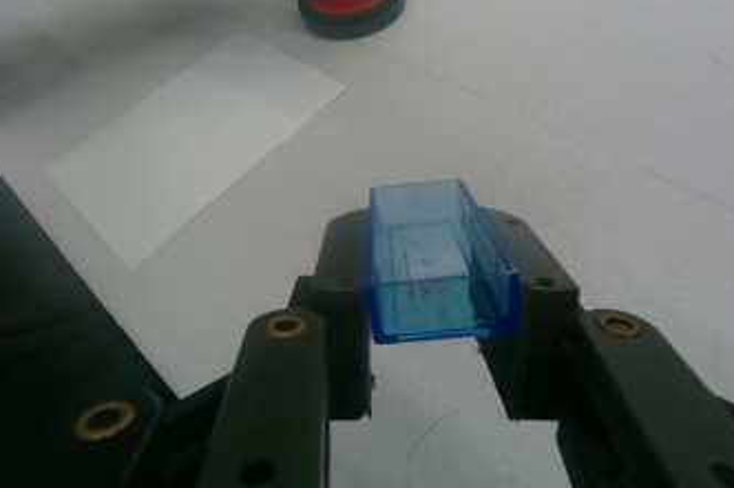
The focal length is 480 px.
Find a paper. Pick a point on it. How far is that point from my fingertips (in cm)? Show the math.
Where the fingertips would meet: pixel (417, 250), depth: about 11.2 cm
Paper: pixel (151, 171), depth: about 26.0 cm
Ahead = object depth - fingertip depth = 26.0 - 11.2 = 14.8 cm
Right of the fingertips: about -13.2 cm
Down from the fingertips: about -3.4 cm
Straight-line distance = sqrt(ahead^2 + right^2 + down^2) = sqrt(14.8^2 + (-13.2)^2 + (-3.4)^2) = 20.1 cm
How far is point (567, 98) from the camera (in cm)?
24.1
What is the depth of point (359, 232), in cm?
10.3
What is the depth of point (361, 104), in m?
0.262
